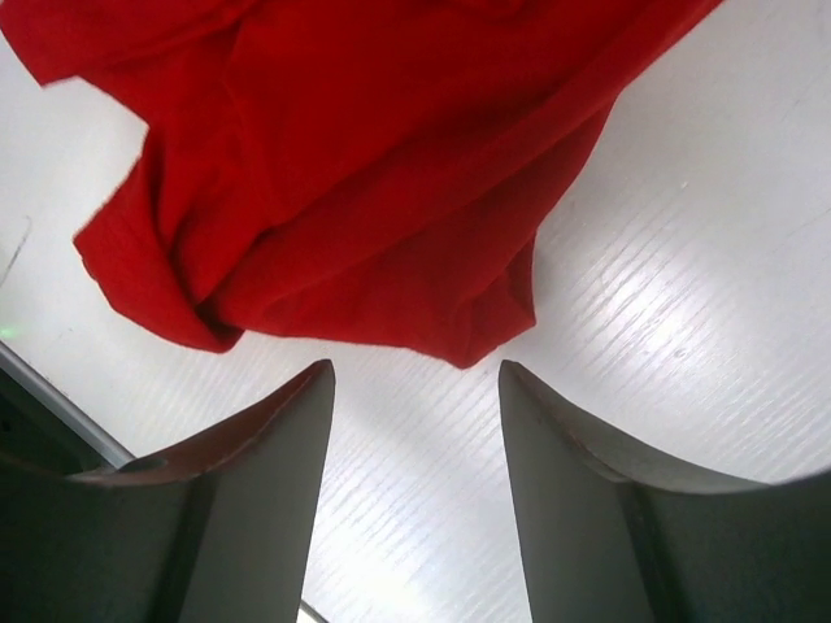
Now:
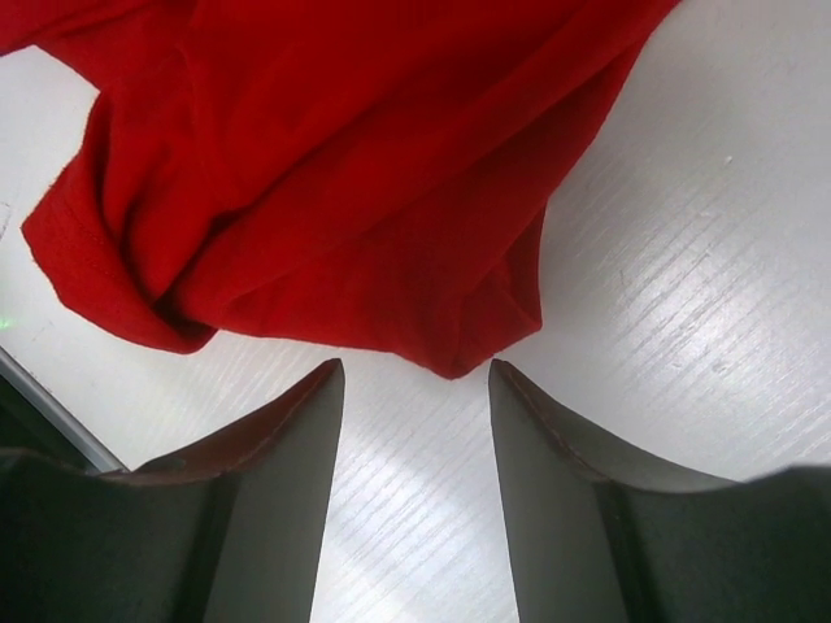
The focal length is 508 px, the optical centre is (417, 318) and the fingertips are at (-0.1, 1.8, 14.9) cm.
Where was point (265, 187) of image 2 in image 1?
[305, 207]
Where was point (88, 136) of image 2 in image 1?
[144, 161]
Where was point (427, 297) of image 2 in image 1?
[445, 300]
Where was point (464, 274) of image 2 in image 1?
[475, 280]
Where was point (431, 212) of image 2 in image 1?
[448, 230]
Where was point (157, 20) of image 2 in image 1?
[196, 58]
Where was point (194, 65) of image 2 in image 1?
[239, 101]
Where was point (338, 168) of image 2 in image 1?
[370, 193]
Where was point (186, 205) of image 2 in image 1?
[233, 222]
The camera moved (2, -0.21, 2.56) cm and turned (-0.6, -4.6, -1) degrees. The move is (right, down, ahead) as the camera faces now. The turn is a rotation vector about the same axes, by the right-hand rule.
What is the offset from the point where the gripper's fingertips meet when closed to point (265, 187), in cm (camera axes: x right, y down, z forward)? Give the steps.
Same point in image 1: (305, 207)
Lens distortion: small
With the camera's turn undone = (305, 207) rotated by (0.6, 4.6, 1) degrees = (349, 201)
Shift in x = 349 - 265 = 84 px
Pixels from centre = 349 - 417 = -68 px
Depth = (focal length × move right - pixels from centre × move ahead) / shift = (508 × 2 - (-68) × 2.56) / 84 = (1016 - (-174.08)) / 84 = 1190.08 / 84 = 14.2 cm
Right of the camera = (x - centre x) × depth / focal length = (265 - 417) × 14.2 / 508 = -4.2 cm
Down from the camera = (y - centre y) × depth / focal length = (187 - 318) × 14.2 / 508 = -3.7 cm
From the fingertips = (right, down, depth) - fingertips = (-4.2, -3.7, 14.2) - (-0.1, 1.8, 14.9) = (-4.1, -5.5, -0.7) cm
Is that point where the fingertips would close? no
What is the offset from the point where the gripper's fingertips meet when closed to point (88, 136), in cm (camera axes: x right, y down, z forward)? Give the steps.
Same point in image 1: (144, 161)
Lens distortion: small
With the camera's turn undone = (144, 161) rotated by (0.6, 4.6, 1) degrees = (196, 157)
Shift in x = 196 - 88 = 108 px
Pixels from centre = 196 - 417 = -221 px
Depth = (focal length × move right - pixels from centre × move ahead) / shift = (508 × 2 - (-221) × 2.56) / 108 = (1016 - (-565.76)) / 108 = 1581.76 / 108 = 14.6 cm
Right of the camera = (x - centre x) × depth / focal length = (88 - 417) × 14.6 / 508 = -9.5 cm
Down from the camera = (y - centre y) × depth / focal length = (136 - 318) × 14.6 / 508 = -5.2 cm
From the fingertips = (right, down, depth) - fingertips = (-9.5, -5.2, 14.6) - (-0.1, 1.8, 14.9) = (-9.4, -7.0, -0.3) cm
Is that point where the fingertips would close? no
